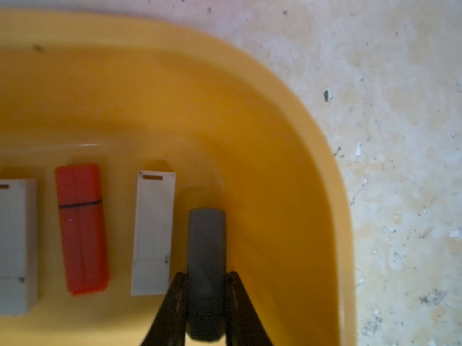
**camera to the white drive at (6, 245) distance pls
Answer in centimeters. Roughly is fine. Just the number.**
8

**Work out how long the orange drive at (82, 230) is. Answer in centimeters. Roughly is fine. Just the number.**
5

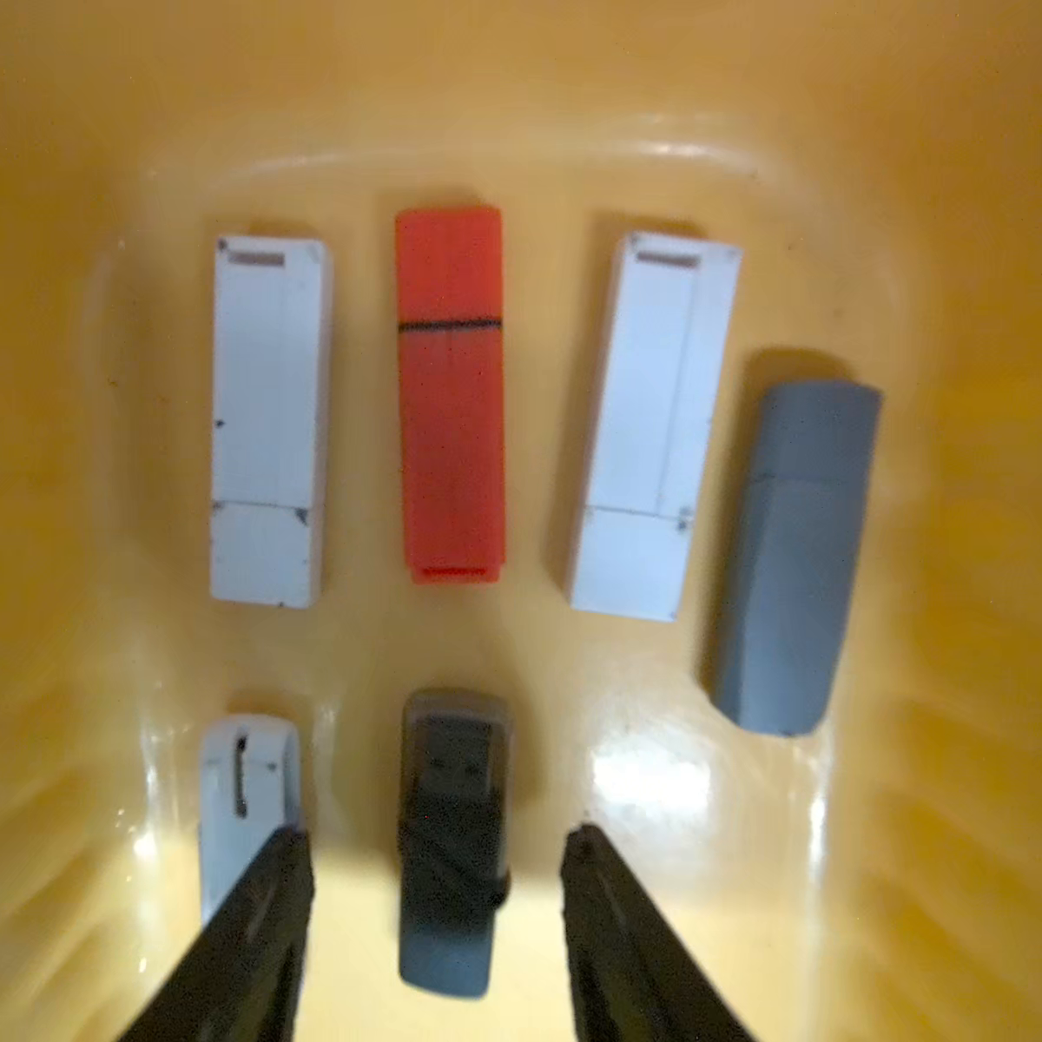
**camera to the rounded grey stick at (794, 560) distance pls
Answer in centimeters. Roughly is fine. Just the number.**
10

**Work out how long the rounded grey stick at (794, 560) is. Answer in centimeters. Roughly is fine. Just the number.**
6

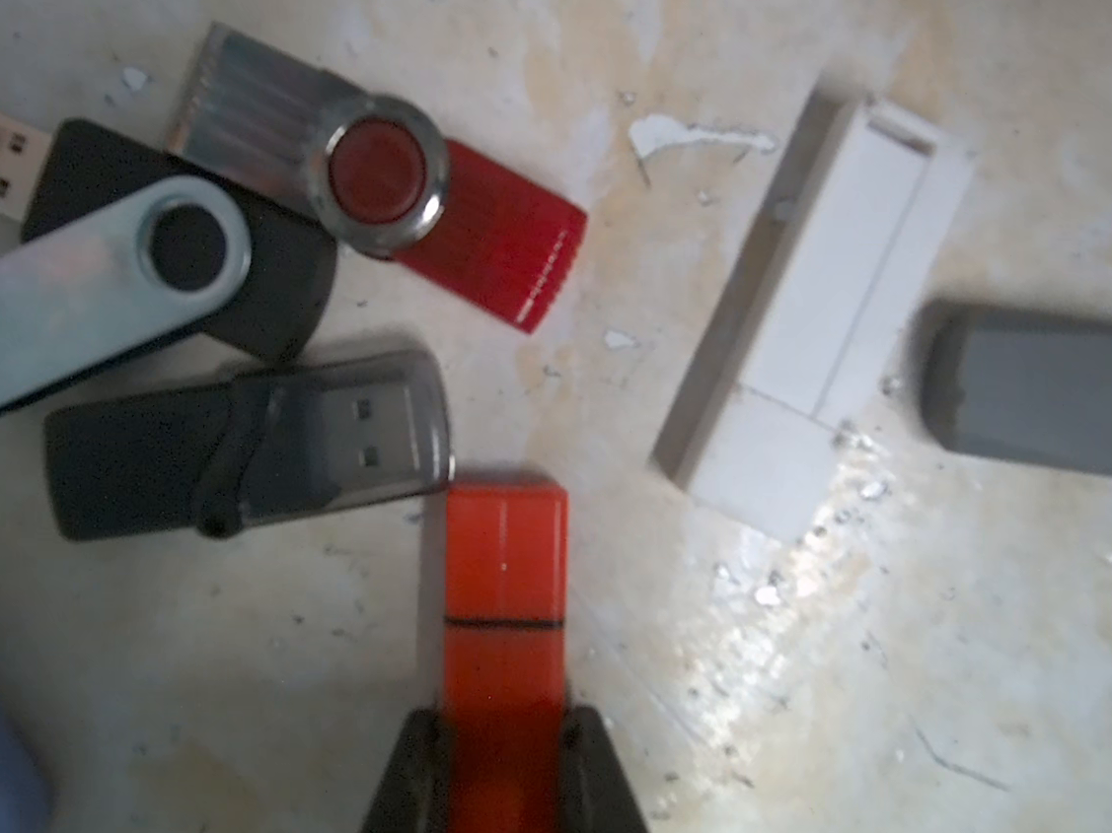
**camera to the red swivel drive at (466, 231) distance pls
Answer in centimeters. Roughly is fine. Just the number.**
8

